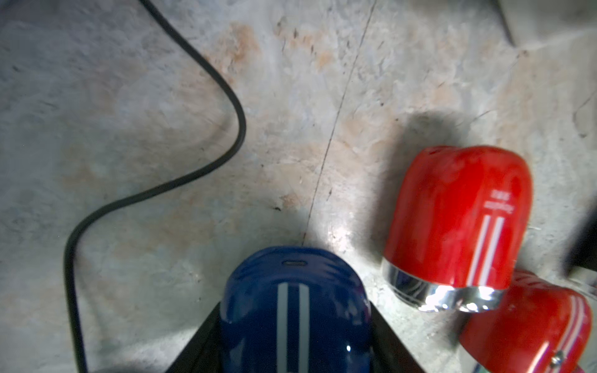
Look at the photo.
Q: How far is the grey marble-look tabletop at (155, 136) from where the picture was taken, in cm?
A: 8.2 cm
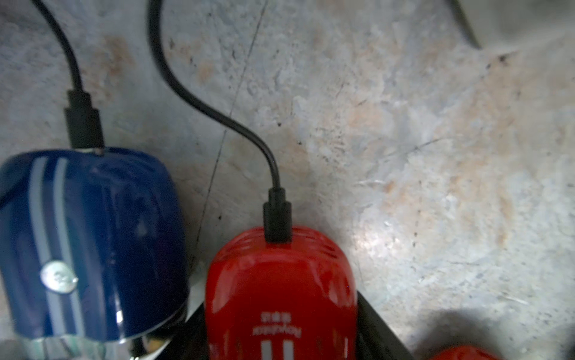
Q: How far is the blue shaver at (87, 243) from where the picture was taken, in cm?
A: 6.0 cm
